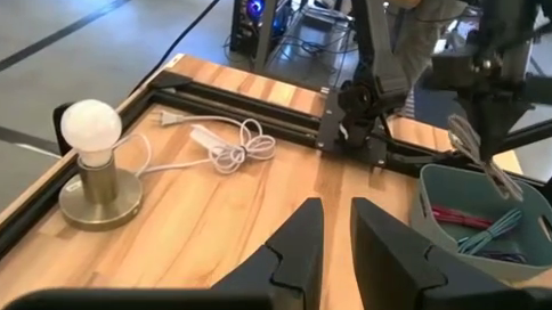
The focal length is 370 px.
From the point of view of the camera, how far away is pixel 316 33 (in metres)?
2.899

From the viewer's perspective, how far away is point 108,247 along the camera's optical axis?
457 mm

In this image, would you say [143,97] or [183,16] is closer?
[143,97]

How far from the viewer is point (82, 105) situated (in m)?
0.412

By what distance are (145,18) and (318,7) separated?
1.379 m

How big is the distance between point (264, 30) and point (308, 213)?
6.555 feet

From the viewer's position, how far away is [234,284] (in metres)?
0.061

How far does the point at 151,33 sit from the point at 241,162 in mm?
2524

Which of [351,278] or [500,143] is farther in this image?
[351,278]

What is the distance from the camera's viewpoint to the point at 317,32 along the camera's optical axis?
9.568 feet

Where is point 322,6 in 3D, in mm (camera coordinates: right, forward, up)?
(386, 3028, 1234)

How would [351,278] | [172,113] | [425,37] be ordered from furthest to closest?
[425,37]
[172,113]
[351,278]

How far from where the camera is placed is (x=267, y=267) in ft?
0.215

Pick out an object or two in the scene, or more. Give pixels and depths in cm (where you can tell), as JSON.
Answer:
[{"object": "cable", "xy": [498, 178]}, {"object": "bin", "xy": [546, 243], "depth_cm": 49.8}]

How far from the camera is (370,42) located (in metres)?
0.551

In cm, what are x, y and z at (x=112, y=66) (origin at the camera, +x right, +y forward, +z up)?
(-102.1, 238.7, 55.5)

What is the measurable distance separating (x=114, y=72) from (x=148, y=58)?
268 mm

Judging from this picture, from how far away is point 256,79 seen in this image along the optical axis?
2.595ft
